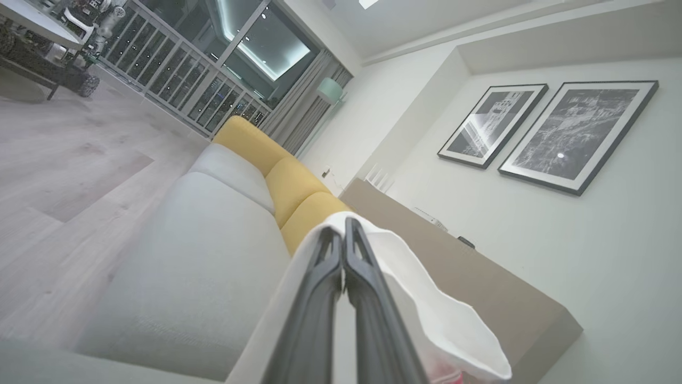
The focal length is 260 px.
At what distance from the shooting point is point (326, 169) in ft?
8.603

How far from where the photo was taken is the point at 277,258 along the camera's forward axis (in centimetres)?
109.2

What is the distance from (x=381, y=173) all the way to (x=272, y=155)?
4.378ft

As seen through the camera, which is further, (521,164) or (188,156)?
(188,156)

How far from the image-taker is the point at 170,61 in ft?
10.750

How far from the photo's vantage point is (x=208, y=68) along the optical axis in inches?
134.77

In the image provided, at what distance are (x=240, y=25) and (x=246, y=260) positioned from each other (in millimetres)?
3850

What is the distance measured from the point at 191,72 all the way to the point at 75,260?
335.3cm

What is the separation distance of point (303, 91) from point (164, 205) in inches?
125.80

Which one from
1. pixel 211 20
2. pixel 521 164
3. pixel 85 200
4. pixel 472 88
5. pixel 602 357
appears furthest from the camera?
pixel 211 20

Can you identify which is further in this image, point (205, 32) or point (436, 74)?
point (205, 32)

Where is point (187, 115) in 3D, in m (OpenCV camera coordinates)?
(-2.104, -1.210, 3.522)

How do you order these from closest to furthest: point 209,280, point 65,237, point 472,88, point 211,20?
point 209,280 < point 65,237 < point 472,88 < point 211,20

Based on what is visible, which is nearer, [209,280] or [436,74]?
[209,280]

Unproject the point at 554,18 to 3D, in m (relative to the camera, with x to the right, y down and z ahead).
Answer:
(1.202, -1.038, 1.384)

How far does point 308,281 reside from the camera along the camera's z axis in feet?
0.245

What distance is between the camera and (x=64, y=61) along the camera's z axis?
74.05 inches

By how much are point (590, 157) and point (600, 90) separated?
42.9 centimetres

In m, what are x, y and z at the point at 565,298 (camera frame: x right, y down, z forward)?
(0.835, 0.353, 0.935)

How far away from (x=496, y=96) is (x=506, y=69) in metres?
0.293

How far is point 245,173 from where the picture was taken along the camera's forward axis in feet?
7.044

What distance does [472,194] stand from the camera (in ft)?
4.916

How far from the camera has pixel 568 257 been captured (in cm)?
99.6
